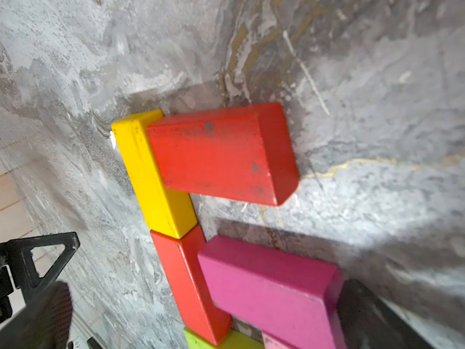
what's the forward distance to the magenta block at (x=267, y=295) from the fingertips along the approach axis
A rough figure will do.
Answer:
Still 1 cm.
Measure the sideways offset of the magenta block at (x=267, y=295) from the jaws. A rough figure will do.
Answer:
It's 2 cm to the right.
